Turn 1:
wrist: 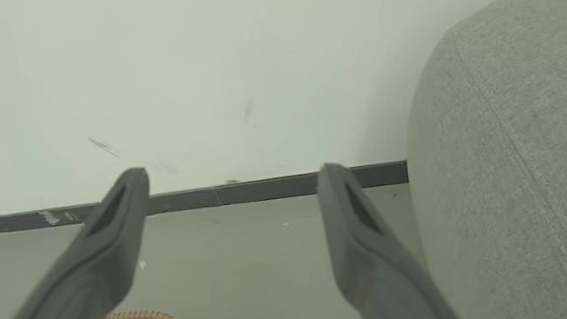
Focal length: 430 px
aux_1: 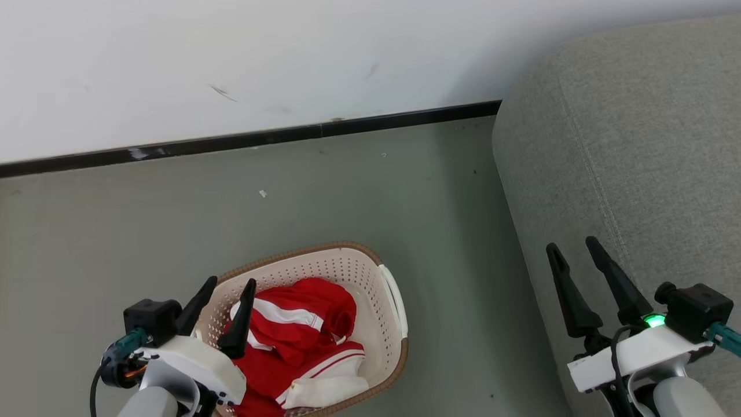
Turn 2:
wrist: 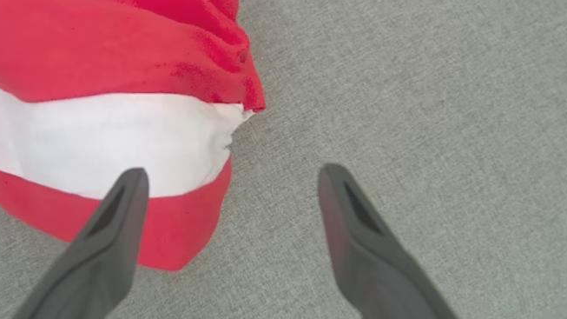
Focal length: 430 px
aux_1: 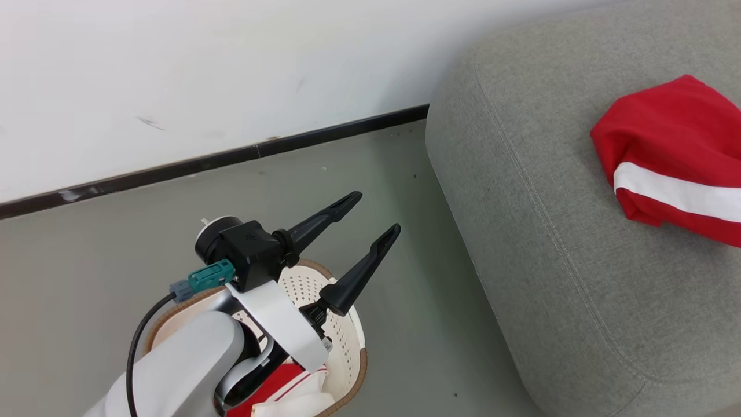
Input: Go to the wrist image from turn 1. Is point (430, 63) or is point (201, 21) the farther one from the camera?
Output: point (201, 21)
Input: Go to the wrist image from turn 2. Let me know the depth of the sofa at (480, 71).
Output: roughly 0.251 m
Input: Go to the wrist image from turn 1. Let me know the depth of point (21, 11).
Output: roughly 0.515 m
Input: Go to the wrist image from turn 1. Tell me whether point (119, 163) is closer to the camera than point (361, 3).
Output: no
